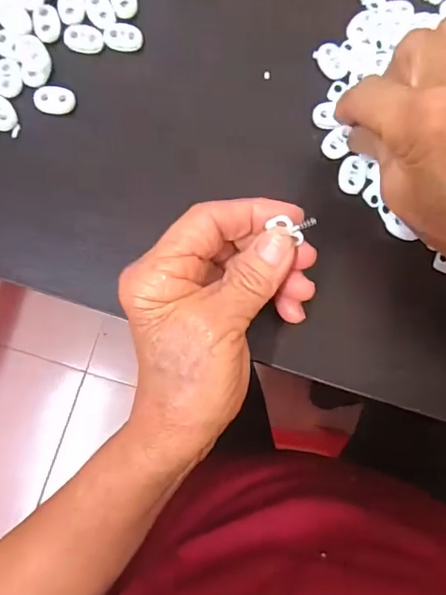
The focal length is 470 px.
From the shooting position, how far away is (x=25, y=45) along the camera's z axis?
0.893ft

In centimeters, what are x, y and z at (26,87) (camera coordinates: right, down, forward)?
(-11.5, -12.3, 27.4)

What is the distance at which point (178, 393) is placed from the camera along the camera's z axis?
0.653 ft

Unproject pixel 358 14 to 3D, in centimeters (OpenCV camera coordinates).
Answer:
(8.4, -17.5, 28.9)

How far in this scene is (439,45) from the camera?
0.689 ft

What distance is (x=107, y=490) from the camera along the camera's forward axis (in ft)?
0.729

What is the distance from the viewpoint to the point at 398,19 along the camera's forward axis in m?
0.286

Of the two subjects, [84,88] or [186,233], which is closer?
[186,233]

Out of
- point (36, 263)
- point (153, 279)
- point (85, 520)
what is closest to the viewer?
point (153, 279)

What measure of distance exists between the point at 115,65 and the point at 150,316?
0.171 m

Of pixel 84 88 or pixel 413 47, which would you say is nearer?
pixel 413 47

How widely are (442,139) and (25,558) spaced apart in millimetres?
290

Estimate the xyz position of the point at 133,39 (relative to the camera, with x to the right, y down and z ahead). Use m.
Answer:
(-0.054, -0.154, 0.280)

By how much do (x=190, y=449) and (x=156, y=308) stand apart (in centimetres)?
6.8

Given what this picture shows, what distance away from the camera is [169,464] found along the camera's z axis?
21.2 centimetres

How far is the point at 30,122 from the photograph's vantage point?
0.894 ft

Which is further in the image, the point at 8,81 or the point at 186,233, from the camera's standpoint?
the point at 8,81

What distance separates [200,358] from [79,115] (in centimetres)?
17.2

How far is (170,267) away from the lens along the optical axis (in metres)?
0.199

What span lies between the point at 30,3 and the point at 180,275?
0.205 metres

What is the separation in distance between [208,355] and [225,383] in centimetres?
1.5

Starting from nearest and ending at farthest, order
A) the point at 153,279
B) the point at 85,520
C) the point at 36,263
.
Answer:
the point at 153,279, the point at 85,520, the point at 36,263

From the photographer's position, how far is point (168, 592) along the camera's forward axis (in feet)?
0.796
